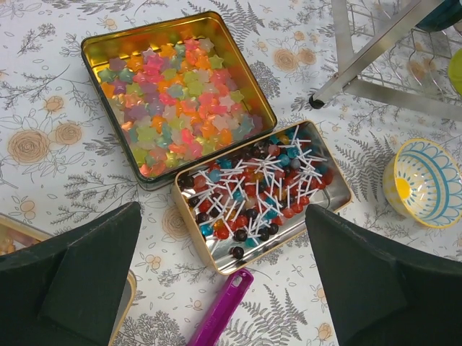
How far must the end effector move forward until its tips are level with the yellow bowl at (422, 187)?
17.5 cm.
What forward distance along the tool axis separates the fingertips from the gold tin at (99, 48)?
22.8 cm.
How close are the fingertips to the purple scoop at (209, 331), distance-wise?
19.7 cm.
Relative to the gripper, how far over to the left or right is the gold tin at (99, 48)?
Left 14.1 cm.
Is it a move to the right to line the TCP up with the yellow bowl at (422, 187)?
Yes.
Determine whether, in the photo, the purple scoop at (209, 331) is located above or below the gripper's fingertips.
Below.
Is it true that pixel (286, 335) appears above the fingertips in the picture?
No.
